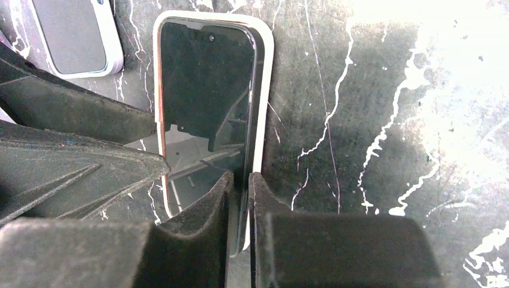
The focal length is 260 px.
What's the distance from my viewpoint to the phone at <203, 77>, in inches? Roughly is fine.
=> 6
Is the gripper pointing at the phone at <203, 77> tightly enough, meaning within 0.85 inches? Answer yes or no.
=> No
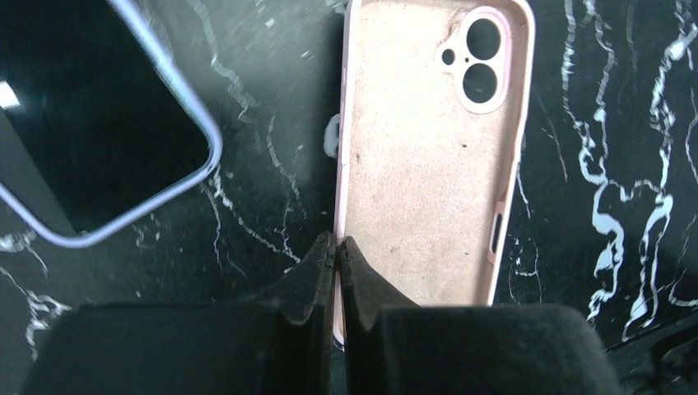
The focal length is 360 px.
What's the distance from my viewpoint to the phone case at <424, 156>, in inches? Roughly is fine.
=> 7
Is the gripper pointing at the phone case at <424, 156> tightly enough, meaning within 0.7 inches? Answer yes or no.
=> No
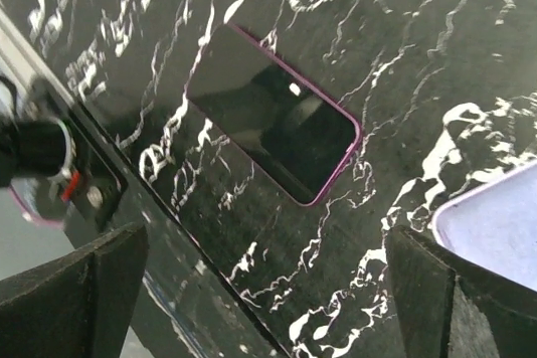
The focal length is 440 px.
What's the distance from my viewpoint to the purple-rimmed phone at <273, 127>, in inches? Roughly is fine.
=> 13
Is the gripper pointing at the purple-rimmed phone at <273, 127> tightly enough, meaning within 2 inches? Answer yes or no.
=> No
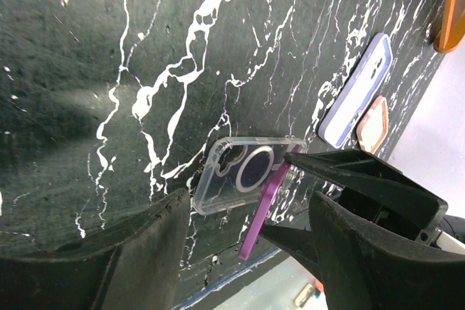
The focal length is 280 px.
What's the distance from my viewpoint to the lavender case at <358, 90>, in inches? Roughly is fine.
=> 15
